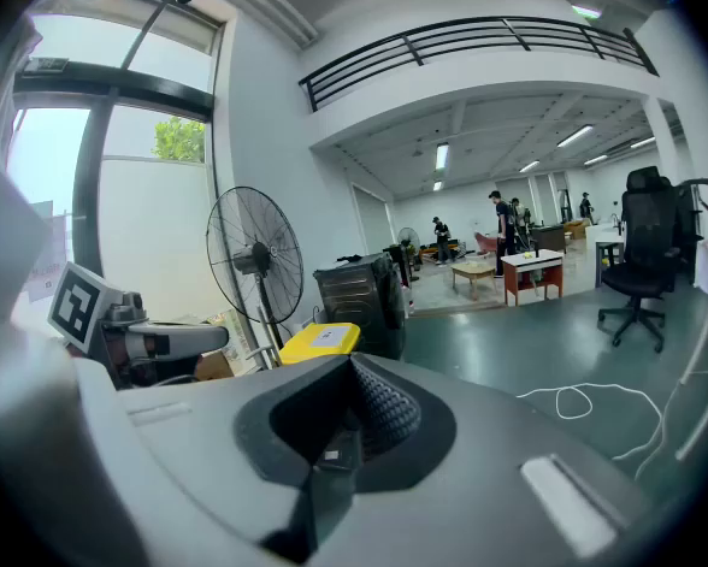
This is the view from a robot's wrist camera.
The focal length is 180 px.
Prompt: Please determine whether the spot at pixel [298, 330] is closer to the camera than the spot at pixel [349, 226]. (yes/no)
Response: yes

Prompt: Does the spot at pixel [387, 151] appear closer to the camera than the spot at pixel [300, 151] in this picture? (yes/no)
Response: no

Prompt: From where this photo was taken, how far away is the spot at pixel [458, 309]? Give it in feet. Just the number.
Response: 7

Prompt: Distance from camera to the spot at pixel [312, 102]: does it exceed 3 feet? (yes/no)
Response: yes

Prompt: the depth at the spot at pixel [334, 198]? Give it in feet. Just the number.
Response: 8

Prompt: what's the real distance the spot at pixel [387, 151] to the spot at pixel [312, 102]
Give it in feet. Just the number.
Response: 5

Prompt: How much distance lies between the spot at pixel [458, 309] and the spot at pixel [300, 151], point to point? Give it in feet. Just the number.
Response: 9

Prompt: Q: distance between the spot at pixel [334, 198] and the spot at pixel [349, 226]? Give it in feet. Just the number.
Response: 2

